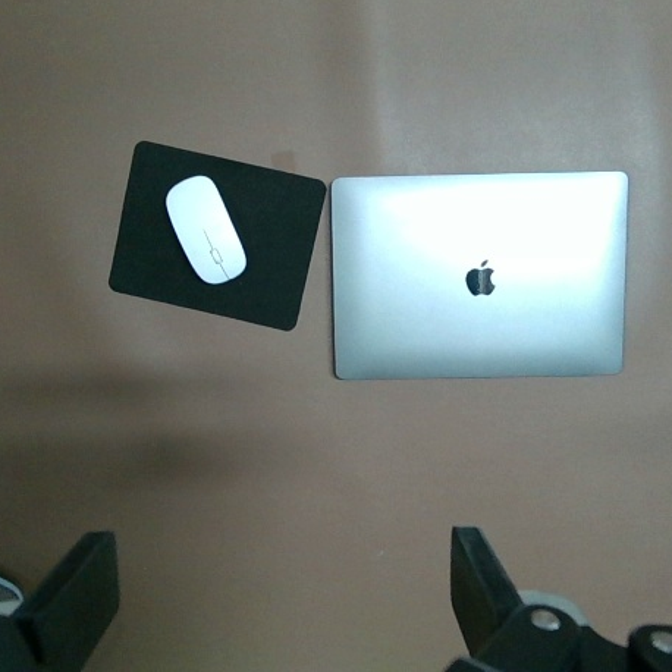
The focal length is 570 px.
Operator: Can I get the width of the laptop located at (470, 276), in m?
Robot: The laptop located at (470, 276): about 0.209 m.
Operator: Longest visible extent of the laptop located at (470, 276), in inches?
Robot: I'd put the laptop located at (470, 276) at 11.8 in.
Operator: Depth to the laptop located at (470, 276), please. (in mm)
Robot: Its depth is about 591 mm.
